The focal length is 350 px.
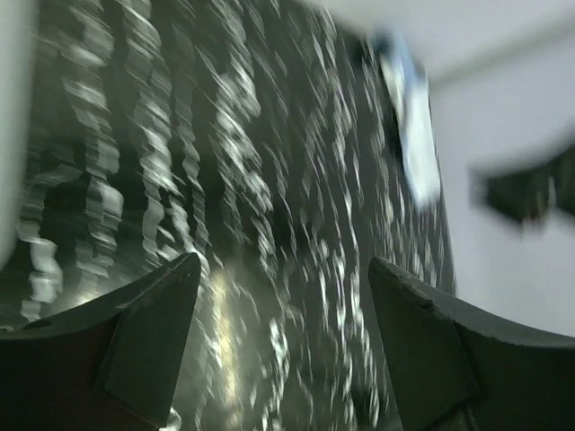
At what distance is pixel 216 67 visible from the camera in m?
0.440

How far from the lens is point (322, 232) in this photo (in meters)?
0.537

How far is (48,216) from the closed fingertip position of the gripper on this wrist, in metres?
0.255

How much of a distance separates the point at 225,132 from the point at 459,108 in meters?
0.698

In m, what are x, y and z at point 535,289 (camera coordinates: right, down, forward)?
(0.542, 0.156, 0.762)

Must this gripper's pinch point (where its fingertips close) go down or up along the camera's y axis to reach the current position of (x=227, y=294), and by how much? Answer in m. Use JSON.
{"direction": "down", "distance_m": 0.069}

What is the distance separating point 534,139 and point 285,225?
0.636 metres

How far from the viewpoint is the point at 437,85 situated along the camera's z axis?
0.917 m

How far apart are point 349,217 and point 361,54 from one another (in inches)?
13.26

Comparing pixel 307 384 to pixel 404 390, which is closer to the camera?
pixel 404 390

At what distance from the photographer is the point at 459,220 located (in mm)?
868

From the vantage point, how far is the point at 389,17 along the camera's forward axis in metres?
0.647

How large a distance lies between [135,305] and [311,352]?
44.0 cm

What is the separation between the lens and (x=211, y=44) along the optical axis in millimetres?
439

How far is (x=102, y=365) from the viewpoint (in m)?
0.071

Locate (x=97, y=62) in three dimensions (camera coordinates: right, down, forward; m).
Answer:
(-0.189, -0.155, 0.342)

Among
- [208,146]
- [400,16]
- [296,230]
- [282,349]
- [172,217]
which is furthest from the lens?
[400,16]

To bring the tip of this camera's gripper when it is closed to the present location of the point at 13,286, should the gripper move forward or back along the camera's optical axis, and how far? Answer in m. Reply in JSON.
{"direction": "forward", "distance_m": 0.127}

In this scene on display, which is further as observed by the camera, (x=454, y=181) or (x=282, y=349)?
(x=454, y=181)

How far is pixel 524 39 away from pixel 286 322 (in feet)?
2.628

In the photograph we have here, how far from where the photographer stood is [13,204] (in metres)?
0.284

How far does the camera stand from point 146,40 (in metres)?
0.381

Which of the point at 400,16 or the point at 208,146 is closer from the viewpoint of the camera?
the point at 208,146

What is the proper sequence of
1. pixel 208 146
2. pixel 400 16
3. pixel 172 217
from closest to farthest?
pixel 172 217 < pixel 208 146 < pixel 400 16

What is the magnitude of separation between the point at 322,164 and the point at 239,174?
16.6 centimetres

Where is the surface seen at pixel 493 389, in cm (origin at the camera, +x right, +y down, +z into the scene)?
(3.6, 3.0, 6.1)

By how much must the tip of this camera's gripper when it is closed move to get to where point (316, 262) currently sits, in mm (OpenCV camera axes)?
(43, 46, 370)
